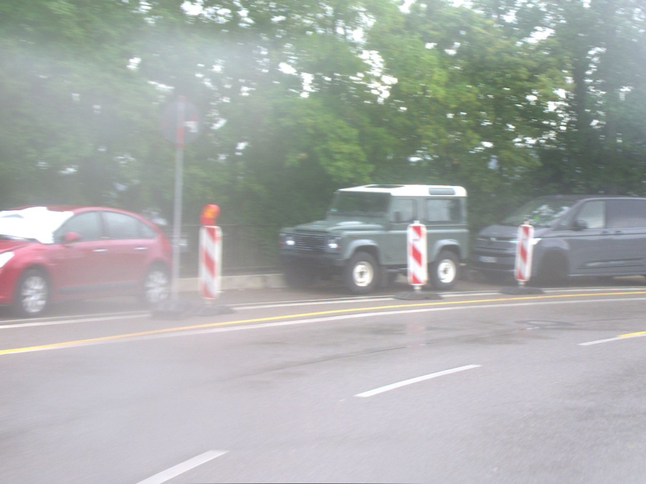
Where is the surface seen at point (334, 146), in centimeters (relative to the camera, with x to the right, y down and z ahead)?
(23, -187, 2716)

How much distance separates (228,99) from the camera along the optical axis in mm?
29660

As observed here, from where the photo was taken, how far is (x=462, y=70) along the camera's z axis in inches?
1173

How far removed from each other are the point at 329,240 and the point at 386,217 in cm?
125

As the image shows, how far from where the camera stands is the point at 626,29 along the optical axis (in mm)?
31692

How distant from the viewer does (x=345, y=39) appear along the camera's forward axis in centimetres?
2810

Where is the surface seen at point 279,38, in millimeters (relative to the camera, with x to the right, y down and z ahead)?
(-1115, -5154, 35303)

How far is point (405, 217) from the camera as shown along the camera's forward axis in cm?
2518

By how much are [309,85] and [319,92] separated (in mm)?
289

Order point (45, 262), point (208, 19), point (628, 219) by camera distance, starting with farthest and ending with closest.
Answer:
point (208, 19) → point (628, 219) → point (45, 262)

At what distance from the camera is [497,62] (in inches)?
1220

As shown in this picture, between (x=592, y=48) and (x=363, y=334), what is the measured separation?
17.7 metres

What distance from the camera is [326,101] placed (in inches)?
1114

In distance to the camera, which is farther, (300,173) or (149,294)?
(300,173)

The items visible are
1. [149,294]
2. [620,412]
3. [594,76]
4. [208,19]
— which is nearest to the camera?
[620,412]

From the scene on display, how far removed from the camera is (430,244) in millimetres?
23873

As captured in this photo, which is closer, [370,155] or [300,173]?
[370,155]

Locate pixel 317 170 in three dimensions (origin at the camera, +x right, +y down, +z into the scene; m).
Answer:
(-0.11, -1.51, 29.37)

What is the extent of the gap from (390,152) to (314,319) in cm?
1277

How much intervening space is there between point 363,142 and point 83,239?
980 cm

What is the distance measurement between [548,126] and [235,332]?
71.3ft

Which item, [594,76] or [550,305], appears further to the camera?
[594,76]

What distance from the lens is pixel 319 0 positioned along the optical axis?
99.2 feet
